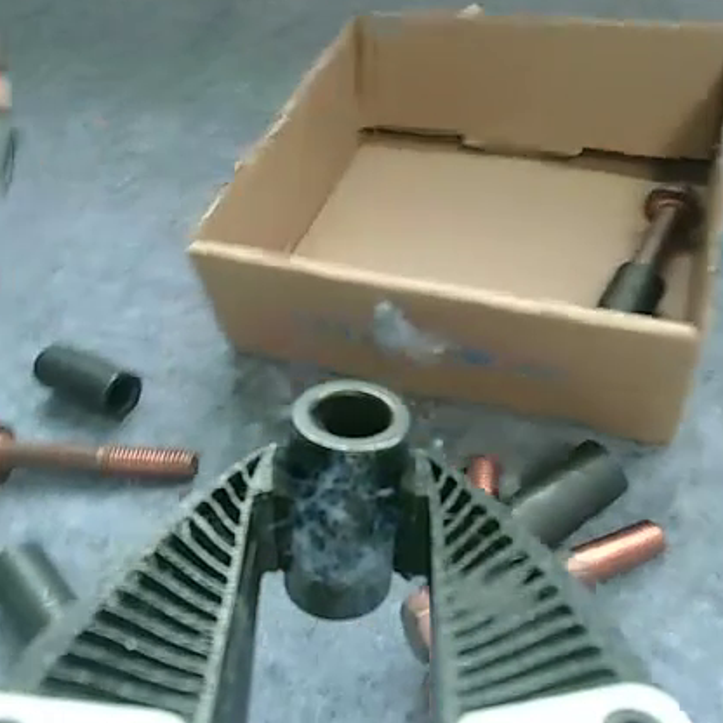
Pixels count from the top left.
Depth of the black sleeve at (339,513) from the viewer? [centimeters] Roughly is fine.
Approximately 11 cm.
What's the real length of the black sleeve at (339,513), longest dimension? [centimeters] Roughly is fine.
It's about 4 cm long.
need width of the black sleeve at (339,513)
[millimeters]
Just about 17 mm.
